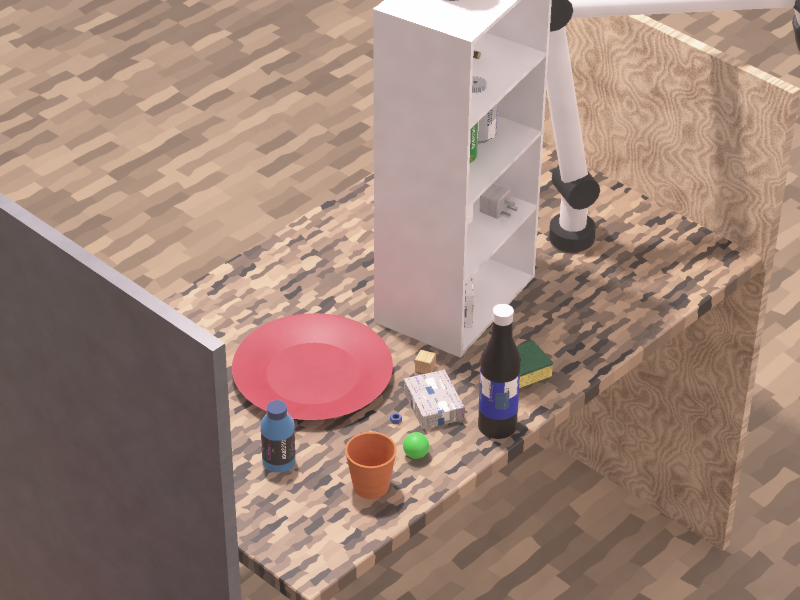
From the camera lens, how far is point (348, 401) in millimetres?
3200

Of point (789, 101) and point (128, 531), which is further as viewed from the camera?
point (789, 101)

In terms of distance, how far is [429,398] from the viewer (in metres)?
3.18

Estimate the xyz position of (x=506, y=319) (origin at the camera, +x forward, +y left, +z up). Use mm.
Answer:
(3020, -156, -29)

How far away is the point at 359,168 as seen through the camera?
489.0 cm

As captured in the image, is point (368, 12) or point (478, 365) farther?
point (368, 12)

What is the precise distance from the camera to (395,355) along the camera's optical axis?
330.0cm

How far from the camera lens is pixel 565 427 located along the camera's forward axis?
13.499ft

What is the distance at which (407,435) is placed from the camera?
3.11 meters

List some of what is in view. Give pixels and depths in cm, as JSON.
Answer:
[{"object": "plug", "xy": [496, 202], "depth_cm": 330.0}, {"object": "plate", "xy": [313, 365], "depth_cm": 327.4}]

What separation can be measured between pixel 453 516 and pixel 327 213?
29.46 inches

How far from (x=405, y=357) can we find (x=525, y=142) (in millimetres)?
392

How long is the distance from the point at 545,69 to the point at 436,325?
0.44 metres

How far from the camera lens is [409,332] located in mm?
3329

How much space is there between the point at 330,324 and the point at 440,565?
76.5cm

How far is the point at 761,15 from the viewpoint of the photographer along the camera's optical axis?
542.5 cm

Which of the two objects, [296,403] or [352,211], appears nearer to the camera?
[296,403]

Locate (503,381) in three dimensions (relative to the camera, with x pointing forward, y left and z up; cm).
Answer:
(307.8, -15.4, -12.1)
